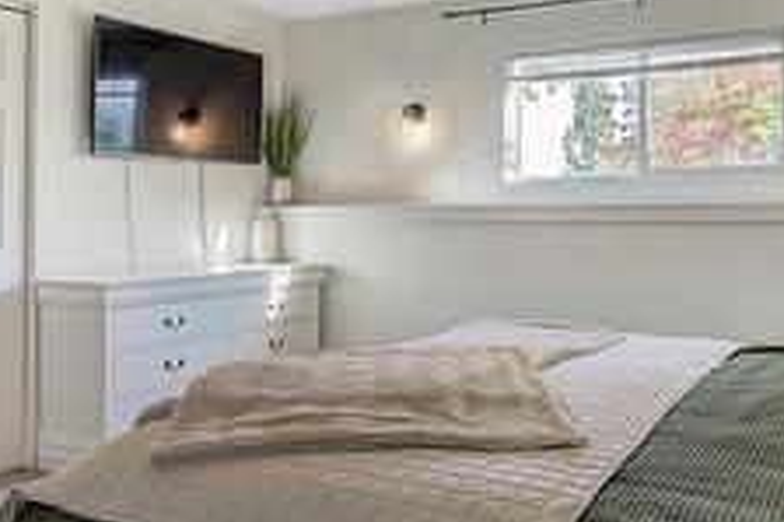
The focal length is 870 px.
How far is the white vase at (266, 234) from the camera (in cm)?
504.3
